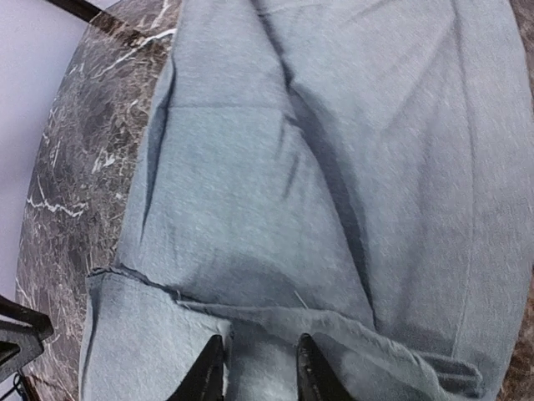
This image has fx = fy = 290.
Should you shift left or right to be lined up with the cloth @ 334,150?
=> Right.
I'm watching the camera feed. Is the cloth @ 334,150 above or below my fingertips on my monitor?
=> Above.
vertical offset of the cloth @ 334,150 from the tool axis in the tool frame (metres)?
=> Up 0.055 metres.
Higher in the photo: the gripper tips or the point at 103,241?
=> The point at 103,241.
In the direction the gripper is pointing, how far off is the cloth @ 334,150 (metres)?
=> 0.054 metres.
